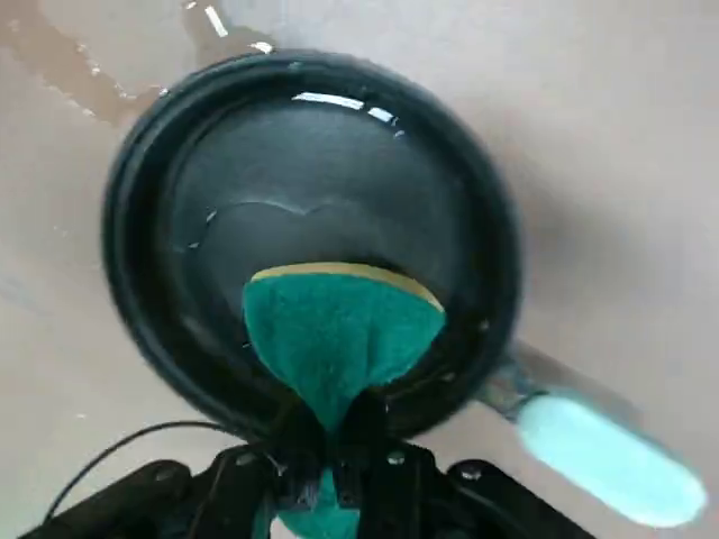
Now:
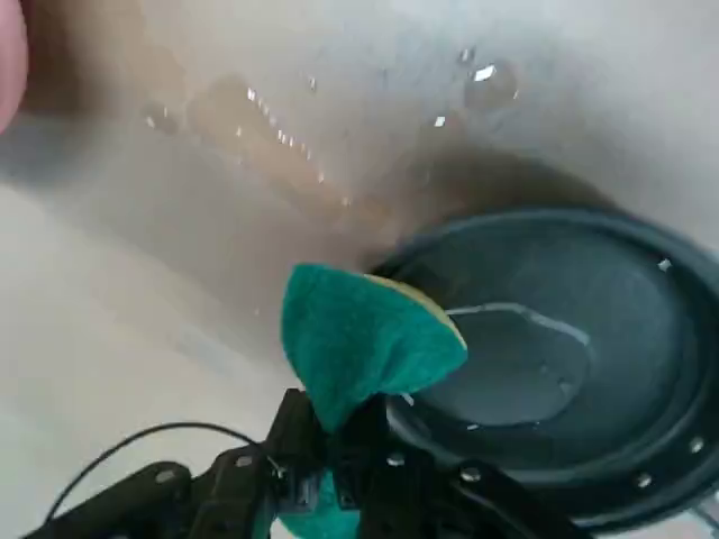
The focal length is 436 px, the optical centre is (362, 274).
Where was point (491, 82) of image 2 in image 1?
out of view
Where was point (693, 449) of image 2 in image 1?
[482, 329]
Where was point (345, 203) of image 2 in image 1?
[127, 100]
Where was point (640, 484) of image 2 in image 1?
[444, 380]
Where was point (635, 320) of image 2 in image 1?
[413, 200]
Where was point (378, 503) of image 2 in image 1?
on the gripper
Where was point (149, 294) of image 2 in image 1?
out of view
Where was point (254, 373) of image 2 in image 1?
[72, 308]
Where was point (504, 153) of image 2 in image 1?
[262, 30]
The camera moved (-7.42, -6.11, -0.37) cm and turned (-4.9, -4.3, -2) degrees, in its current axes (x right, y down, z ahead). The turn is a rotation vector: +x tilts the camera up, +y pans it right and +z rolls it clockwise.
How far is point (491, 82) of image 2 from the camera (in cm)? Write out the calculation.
Match in image 1: out of view, so can't triangulate
Depth by eye ≈ 15.0 cm
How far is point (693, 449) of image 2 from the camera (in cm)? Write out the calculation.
Match in image 1: (482, 329)
Lens distortion: small
Corrected for the turn = (482, 329) rotated by (4.9, 4.3, 2) degrees = (516, 297)
Parallax in x = 516 − 693 = -177 px
Pixels from centre = 516 − 362 = 154 px
Depth = (focal length × move right − pixels from centre × move ahead) ÷ parallax = (436 × (-7.42) − 154 × (-0.37)) ÷ (-177) = (-3235.12 − (-56.98)) ÷ (-177) = -3178.14 ÷ (-177) = 18.0 cm
